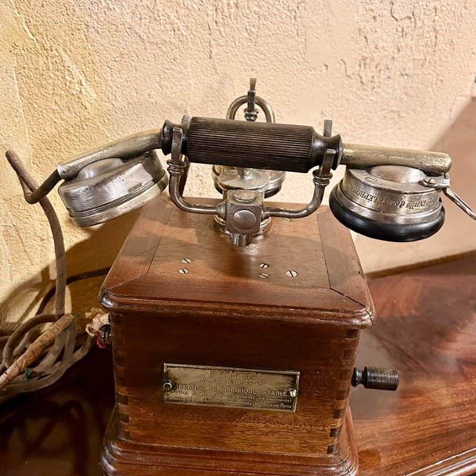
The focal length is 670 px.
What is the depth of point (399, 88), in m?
0.638
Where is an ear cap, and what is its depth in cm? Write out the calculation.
Position in the image: (113, 187)
Edge pixels: (65, 206), (164, 169)
Span in the image = sqrt((164 - 65)^2 + (206 - 169)^2) = 106 px
True span: about 6.3 cm
Distance = focal length * true span / span in the image = 670 * 6.3 / 106 = 39.8 cm
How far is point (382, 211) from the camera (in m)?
0.412
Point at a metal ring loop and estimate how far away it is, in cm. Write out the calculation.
Position in the image: (257, 102)
Edge pixels: (229, 106), (274, 112)
Span in the image = sqrt((274 - 229)^2 + (112 - 106)^2) = 45 px
True span: about 3.4 cm
Distance = focal length * true span / span in the image = 670 * 3.4 / 45 = 50.6 cm
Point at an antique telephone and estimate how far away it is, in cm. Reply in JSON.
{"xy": [242, 300], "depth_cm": 41.3}
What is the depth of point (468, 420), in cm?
53.6
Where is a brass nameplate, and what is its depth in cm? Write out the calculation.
Position in the image: (231, 386)
Edge pixels: (164, 382), (297, 390)
Span in the image = sqrt((297 - 164)^2 + (390 - 382)^2) = 133 px
True span: about 8.7 cm
Distance = focal length * true span / span in the image = 670 * 8.7 / 133 = 43.8 cm
